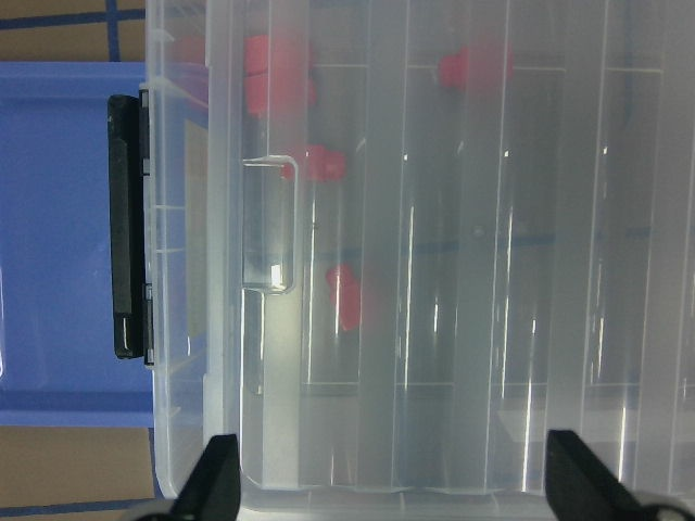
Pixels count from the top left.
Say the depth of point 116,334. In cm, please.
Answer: approx. 33 cm
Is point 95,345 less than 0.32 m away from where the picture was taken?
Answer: no
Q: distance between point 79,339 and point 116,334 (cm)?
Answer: approx. 19 cm
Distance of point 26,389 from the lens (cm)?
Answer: approx. 49 cm
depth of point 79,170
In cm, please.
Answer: approx. 47 cm
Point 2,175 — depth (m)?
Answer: approx. 0.47 m
